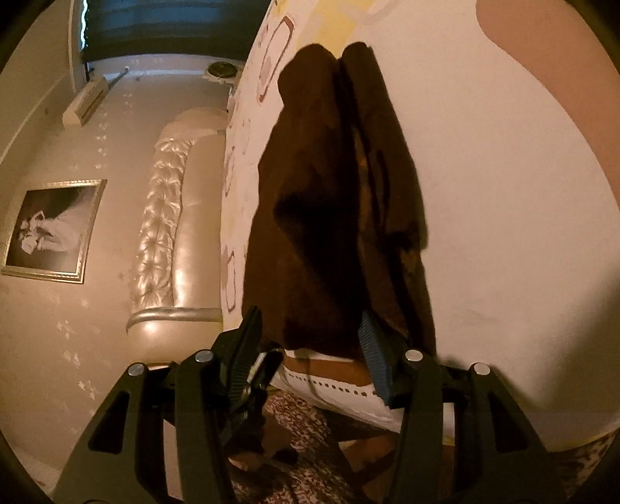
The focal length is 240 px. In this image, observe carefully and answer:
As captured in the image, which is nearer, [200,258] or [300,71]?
[300,71]

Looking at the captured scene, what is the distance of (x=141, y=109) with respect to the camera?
162.2 centimetres

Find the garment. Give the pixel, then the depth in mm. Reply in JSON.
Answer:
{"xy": [322, 202], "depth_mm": 119}

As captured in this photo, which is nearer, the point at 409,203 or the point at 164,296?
the point at 409,203

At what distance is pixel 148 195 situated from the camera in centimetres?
127.0

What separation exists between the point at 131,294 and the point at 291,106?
4.613 feet

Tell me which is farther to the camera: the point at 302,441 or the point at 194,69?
the point at 194,69

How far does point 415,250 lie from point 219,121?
1.84m

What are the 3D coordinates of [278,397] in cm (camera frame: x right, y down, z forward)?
(-7.0, 32.3, 45.3)

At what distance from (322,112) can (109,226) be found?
184.4cm

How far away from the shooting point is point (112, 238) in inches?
49.11

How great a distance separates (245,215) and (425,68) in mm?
531

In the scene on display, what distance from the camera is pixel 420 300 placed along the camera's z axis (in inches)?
4.01

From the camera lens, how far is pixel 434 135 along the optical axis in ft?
0.30

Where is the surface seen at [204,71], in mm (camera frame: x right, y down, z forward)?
(-1244, -2106, 2002)

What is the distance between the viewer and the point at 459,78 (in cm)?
7.1

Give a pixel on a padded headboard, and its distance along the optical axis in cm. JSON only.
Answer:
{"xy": [167, 217], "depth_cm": 121.6}

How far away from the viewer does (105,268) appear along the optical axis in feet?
3.85

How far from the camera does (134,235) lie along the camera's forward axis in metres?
1.32
